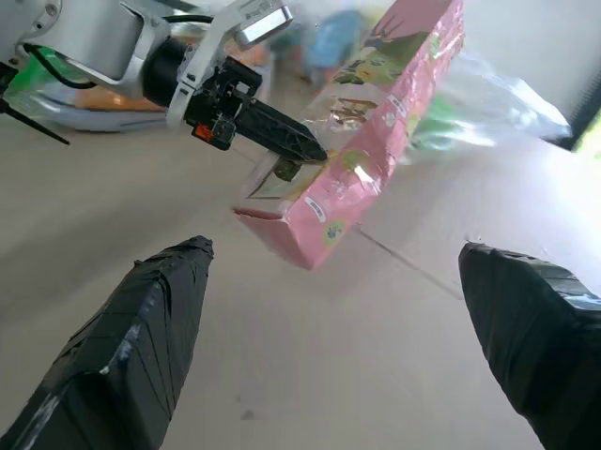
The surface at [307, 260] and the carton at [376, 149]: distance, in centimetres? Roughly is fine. 10 cm
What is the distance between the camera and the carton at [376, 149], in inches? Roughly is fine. 11 in
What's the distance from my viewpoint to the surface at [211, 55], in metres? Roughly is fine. 0.24 m
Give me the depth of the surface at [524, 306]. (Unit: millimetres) 72 mm
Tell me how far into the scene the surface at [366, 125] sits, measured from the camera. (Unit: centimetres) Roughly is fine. 27 cm
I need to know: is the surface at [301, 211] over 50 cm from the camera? Nope
